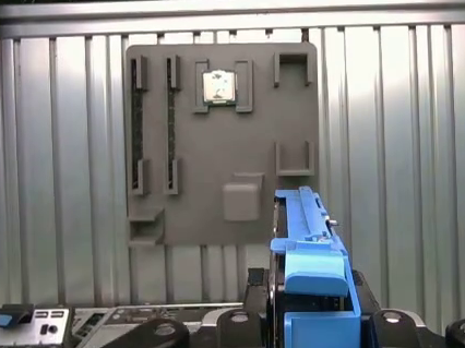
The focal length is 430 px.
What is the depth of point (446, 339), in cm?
10.5
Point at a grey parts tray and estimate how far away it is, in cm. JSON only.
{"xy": [223, 116], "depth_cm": 46.7}
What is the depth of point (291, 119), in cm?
47.1
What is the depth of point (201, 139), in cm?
46.7
